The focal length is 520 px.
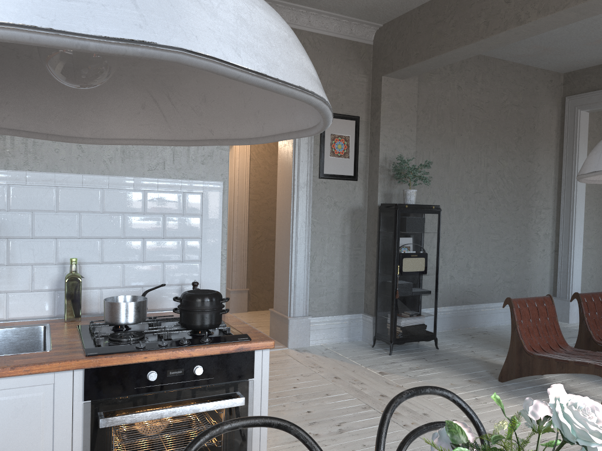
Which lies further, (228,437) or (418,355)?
(418,355)

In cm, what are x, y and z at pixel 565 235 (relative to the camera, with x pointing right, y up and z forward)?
(319, -13, 687)

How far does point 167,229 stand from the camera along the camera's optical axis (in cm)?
260

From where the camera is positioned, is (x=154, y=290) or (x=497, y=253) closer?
(x=154, y=290)

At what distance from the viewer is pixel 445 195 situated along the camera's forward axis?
6.07m

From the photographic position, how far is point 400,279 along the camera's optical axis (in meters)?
5.04

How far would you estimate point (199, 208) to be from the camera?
267cm

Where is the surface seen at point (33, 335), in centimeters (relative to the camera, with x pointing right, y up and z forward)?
(-124, -47, 222)

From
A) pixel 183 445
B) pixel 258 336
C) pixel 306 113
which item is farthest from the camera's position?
pixel 258 336

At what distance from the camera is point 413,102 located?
554cm

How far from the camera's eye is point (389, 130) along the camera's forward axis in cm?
541

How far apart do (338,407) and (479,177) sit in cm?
371

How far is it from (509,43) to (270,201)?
3728 mm

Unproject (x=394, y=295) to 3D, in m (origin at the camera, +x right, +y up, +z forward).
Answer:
(0.69, -0.68, 5.01)

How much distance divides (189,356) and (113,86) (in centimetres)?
157

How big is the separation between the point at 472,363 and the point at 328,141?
101 inches

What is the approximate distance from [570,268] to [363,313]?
10.2ft

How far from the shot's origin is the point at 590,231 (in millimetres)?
7361

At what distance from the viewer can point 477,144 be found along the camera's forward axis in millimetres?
6269

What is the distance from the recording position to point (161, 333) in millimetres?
2035

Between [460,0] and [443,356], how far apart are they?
10.6 ft

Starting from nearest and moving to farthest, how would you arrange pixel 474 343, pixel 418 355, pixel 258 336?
pixel 258 336, pixel 418 355, pixel 474 343

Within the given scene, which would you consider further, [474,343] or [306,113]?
[474,343]
